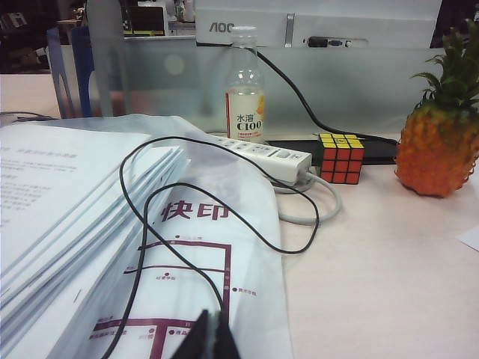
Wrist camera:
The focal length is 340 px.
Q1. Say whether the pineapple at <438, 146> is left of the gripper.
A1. Nope

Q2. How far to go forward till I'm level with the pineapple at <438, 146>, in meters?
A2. Roughly 0.340 m

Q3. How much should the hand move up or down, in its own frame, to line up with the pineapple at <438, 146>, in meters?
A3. Down by 0.094 m

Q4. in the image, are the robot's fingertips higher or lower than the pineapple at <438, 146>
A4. Lower

